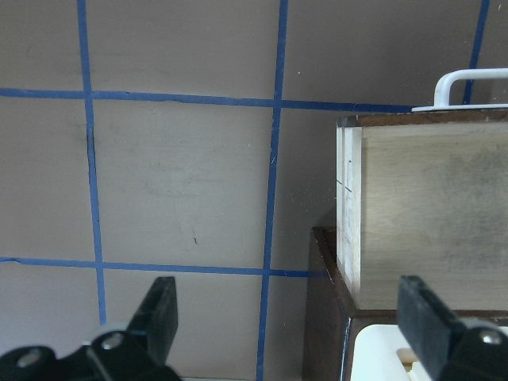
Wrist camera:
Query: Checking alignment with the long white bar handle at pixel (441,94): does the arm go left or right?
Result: Right.
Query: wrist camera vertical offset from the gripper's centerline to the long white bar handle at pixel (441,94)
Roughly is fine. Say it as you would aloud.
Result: Eighty-five millimetres up.
